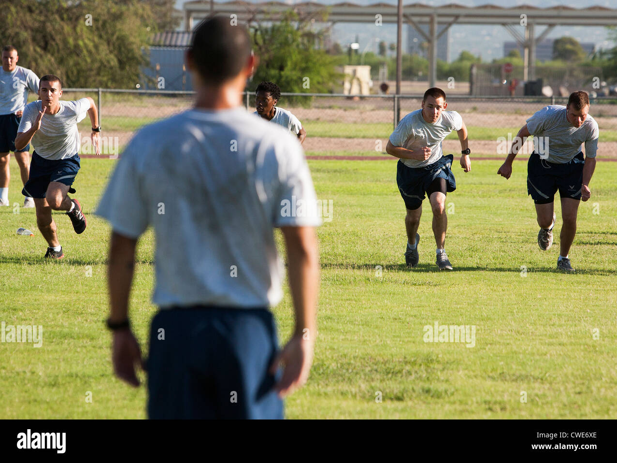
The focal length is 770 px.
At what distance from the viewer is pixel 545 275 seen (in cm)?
865

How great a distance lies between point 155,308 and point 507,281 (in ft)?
12.6

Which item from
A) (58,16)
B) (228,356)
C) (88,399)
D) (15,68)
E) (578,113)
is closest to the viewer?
(228,356)

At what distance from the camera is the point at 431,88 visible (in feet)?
28.1

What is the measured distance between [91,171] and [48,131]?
31.3 ft

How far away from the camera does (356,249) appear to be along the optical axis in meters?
9.91

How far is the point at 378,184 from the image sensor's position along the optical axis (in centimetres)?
1697

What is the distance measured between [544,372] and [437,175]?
3.97 metres

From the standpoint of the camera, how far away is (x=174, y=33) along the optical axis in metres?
55.7

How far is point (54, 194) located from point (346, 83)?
50.2m

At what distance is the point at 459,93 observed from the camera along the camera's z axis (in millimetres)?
69530

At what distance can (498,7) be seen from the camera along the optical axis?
56.4 meters

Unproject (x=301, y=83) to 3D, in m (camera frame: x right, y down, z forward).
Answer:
(-0.33, -7.11, 36.97)

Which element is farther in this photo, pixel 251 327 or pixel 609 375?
pixel 609 375

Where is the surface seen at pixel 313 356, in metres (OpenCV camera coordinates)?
(0.04, 0.94, 5.73)

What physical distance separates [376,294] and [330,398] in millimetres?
2878

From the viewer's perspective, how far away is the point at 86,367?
17.7 ft

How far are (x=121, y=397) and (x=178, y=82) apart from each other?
1842 inches

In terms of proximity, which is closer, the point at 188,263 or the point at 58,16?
the point at 188,263

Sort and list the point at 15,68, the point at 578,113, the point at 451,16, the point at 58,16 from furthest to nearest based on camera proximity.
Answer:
the point at 451,16 → the point at 58,16 → the point at 15,68 → the point at 578,113

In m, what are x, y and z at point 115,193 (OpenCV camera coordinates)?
(-0.66, -0.13, 2.63)

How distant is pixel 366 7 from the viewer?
5485 cm

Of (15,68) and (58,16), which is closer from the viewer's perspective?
(15,68)
